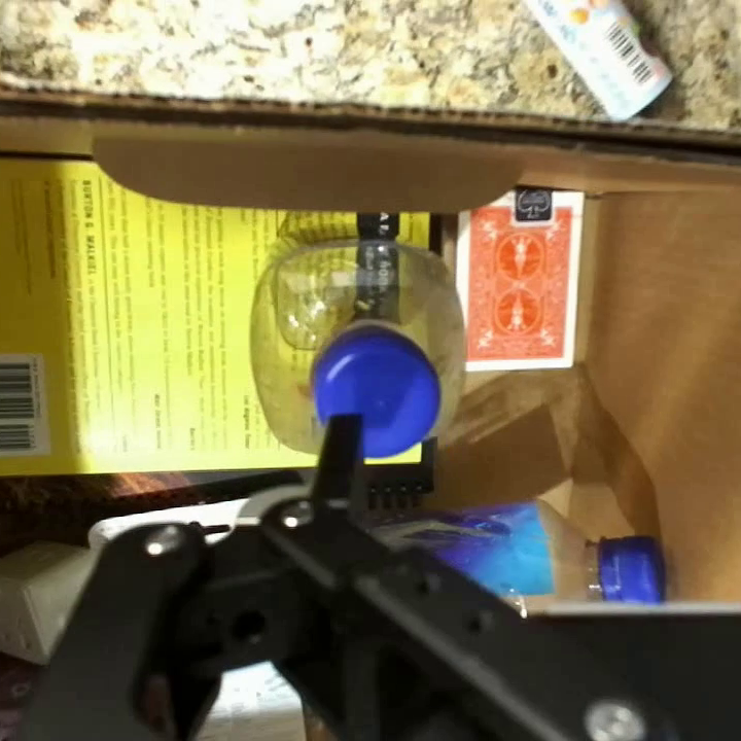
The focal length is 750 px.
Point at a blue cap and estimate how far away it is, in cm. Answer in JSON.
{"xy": [372, 374], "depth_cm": 17.9}
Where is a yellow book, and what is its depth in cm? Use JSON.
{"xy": [93, 276], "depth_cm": 32.5}
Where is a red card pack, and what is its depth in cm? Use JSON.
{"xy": [518, 235], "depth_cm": 38.4}
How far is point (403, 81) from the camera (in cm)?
37.6
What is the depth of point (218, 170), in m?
0.178
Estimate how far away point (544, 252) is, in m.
0.389
